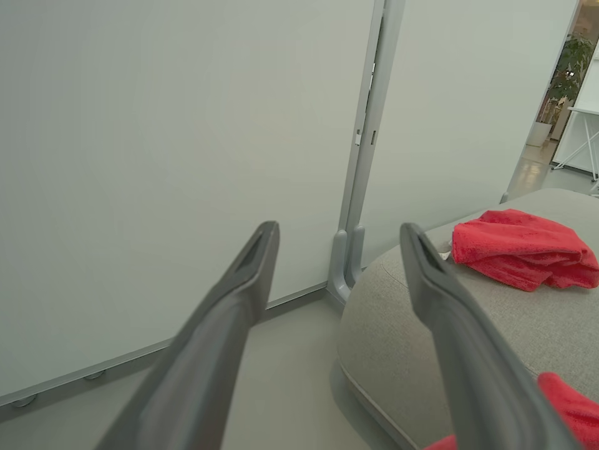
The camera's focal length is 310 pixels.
What's the distance between pixel (233, 185) and pixel (22, 360)?
A. 430 millimetres
B. 686 millimetres
=> A.
Range to pixel (233, 185)?
A. 917 millimetres
B. 362 millimetres
C. 1461 millimetres
D. 576 millimetres
=> D.
depth of pixel (316, 244)
A. 770 millimetres
B. 488 millimetres
C. 1918 millimetres
D. 1215 millimetres
=> A.
How far away does pixel (60, 354) sit from the point where this was shot?
A. 533 millimetres
B. 1045 millimetres
=> A.
How much farther off is pixel (523, 87) than pixel (394, 186)?
A. 175 millimetres
B. 84 millimetres
C. 366 millimetres
D. 763 millimetres
=> A.
